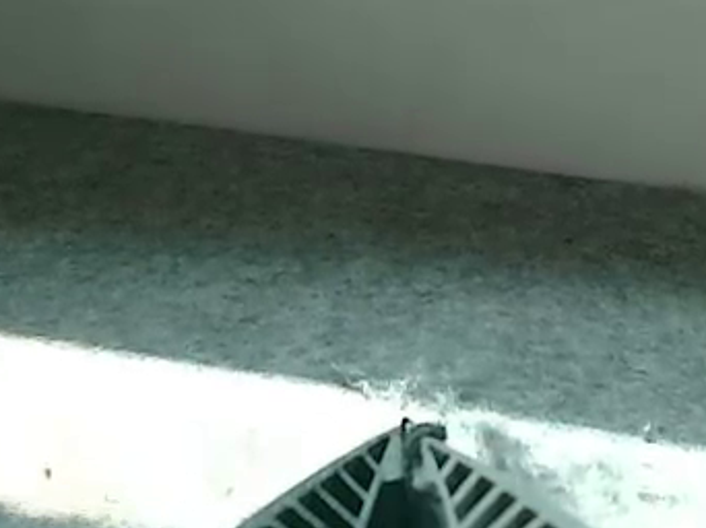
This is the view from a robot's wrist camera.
Q: am i right that the spot at (193, 295) is further from camera than the spot at (678, 514)
A: Yes
Q: am i right that the spot at (38, 322) is further from camera than the spot at (585, 5)
A: No
Q: Work out how far the spot at (290, 234) is from the camera's viewpoint. Use inches.
A: 16.4 inches
